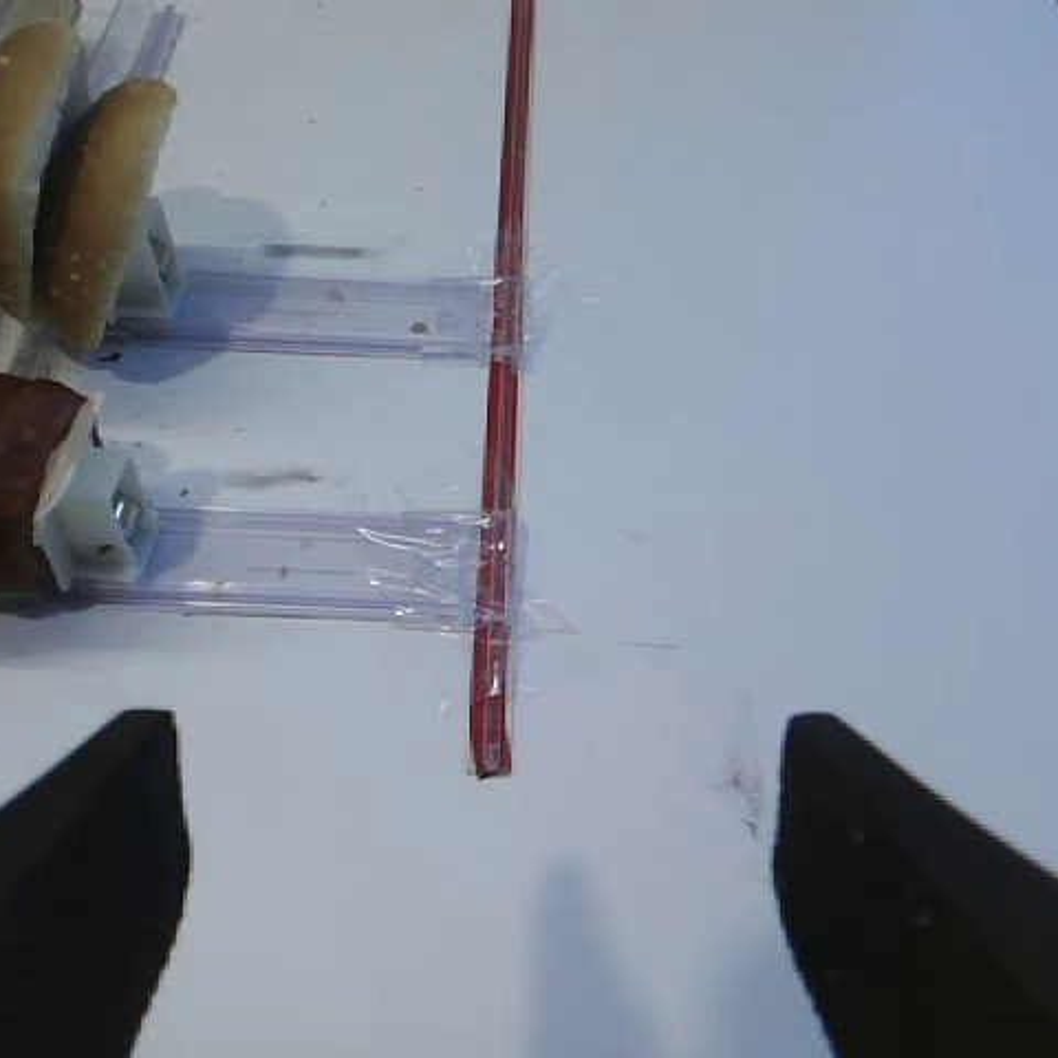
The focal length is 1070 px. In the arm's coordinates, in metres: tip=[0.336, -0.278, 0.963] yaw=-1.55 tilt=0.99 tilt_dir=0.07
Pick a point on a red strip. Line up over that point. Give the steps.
Red strip: at (503, 386)
Where the gripper would land: (521, 1044)
Offset right in the picture ~ -0.002 m
Offset up in the picture ~ 0.209 m
Picture right, in the arm's axes = (cos(yaw), sin(yaw)) = (cos(-1.55), sin(-1.55)) = (0.021, -1.000)
Picture up, in the arm's axes = (-sin(yaw), cos(yaw)) = (1.000, 0.021)
Move = offset right * picture right + offset up * picture up = -0.002 * (0.021, -1.000) + 0.209 * (1.000, 0.021) = (0.209, 0.006) m
Goal = tip + move = (0.336, -0.278) + (0.209, 0.006) = (0.545, -0.272) m
Length of the move = sqrt(0.209**2 + 0.006**2) = 0.209 m
Lined up already (within 0.02 m)? 0.209 >= 0.02, so no
